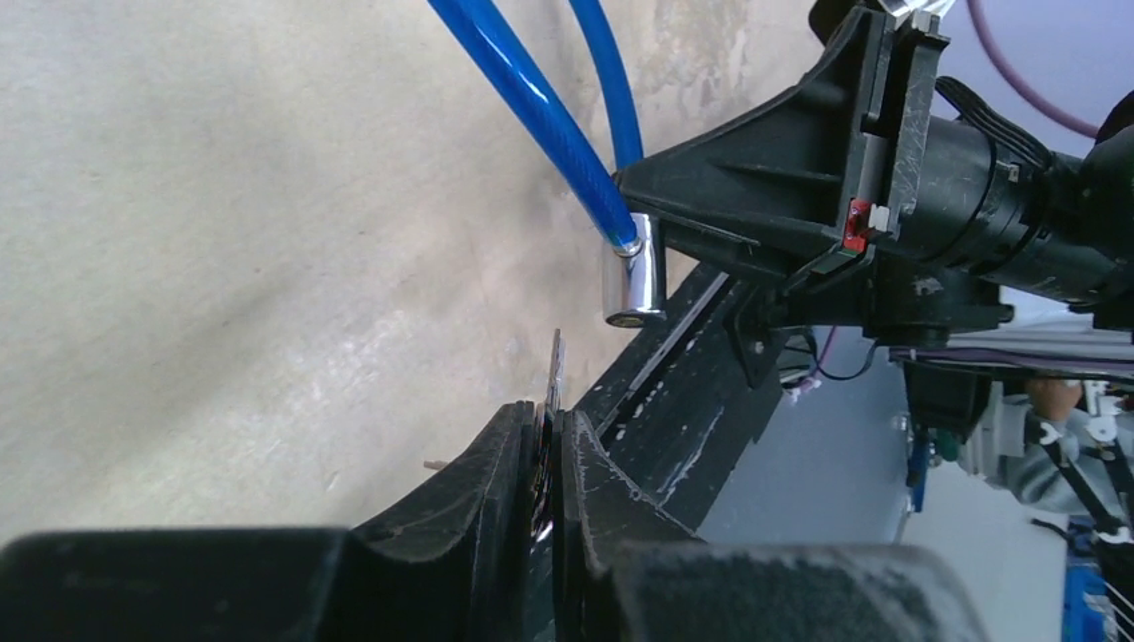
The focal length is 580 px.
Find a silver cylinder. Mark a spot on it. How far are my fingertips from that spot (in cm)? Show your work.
Where the fingertips would meet: pixel (545, 420), depth ≈ 14.8 cm
Silver cylinder: pixel (631, 273), depth ≈ 20.9 cm
Ahead = object depth - fingertip depth = 20.9 - 14.8 = 6.1 cm
Right of the fingertips ≈ 2.8 cm
Down from the fingertips ≈ -4.3 cm
Total distance = sqrt(ahead^2 + right^2 + down^2) = sqrt(6.1^2 + 2.8^2 + (-4.3)^2) = 8.0 cm
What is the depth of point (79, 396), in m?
0.157
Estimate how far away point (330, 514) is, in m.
0.211
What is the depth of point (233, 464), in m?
0.186
